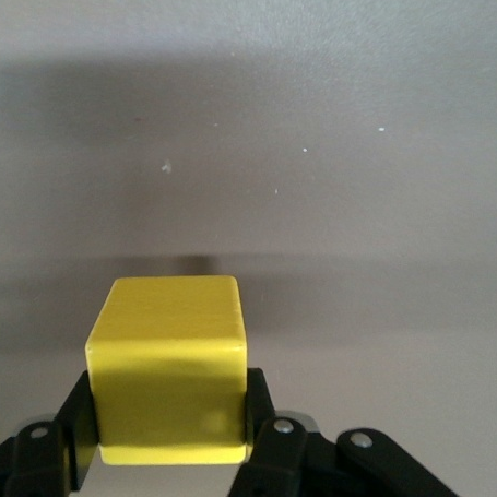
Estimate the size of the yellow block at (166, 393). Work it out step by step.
Physical size ≈ 6.8 cm
Edges: (166, 277), (166, 463)
Size in pixels = 463 − 277 = 186 px
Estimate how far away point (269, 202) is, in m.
0.189
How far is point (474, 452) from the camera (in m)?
0.243
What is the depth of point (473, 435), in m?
0.238
